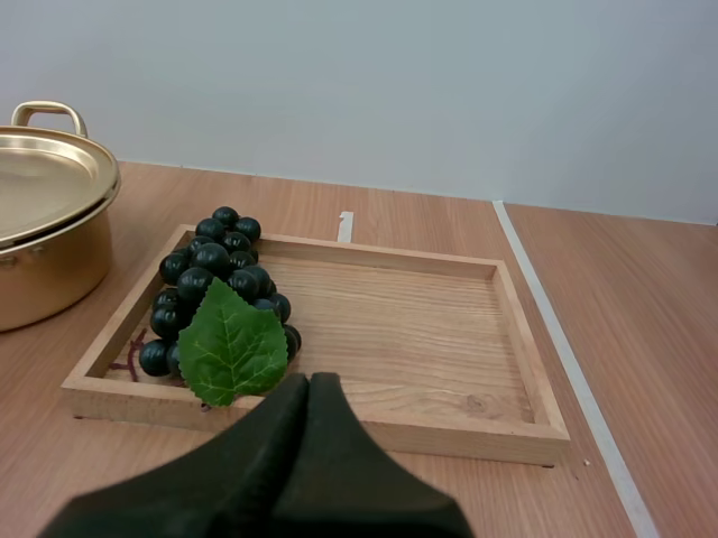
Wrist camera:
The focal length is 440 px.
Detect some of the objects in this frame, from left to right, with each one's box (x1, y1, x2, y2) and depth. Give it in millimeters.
1. gold metal pot: [0, 101, 120, 331]; 276 mm
2. wooden tray: [63, 226, 569, 465]; 282 mm
3. black grape bunch: [139, 206, 302, 377]; 296 mm

